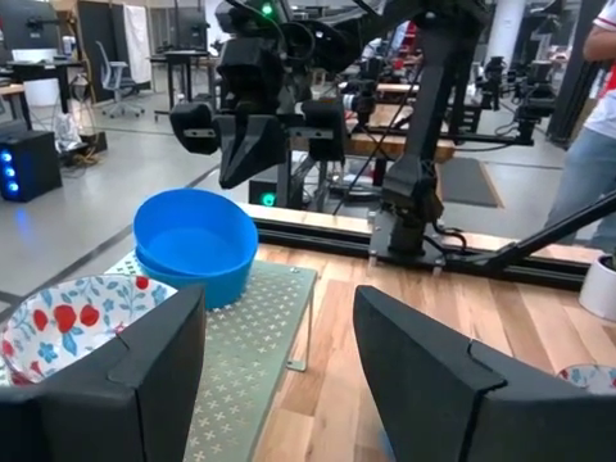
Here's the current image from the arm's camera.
1. Determine if the blue bowl @ x=193, y=229 is positioned left of the end effector.
A: Yes B: No
A
2. Move the jaws to point at the floral bowl @ x=71, y=318: how far each way?
A: right: 13.8 cm and up: 10.3 cm B: left: 13.8 cm and up: 10.3 cm C: right: 13.8 cm and down: 10.3 cm D: left: 13.8 cm and down: 10.3 cm
D
3. tcp to the floral bowl @ x=71, y=318 along the approach axis, how far
A: 16.2 cm B: 34.2 cm
A
4. Given the gripper's current pointing direction, how far ahead of the fingertips is the blue bowl @ x=193, y=229?
A: 158.9 cm B: 33.3 cm C: 72.7 cm
B
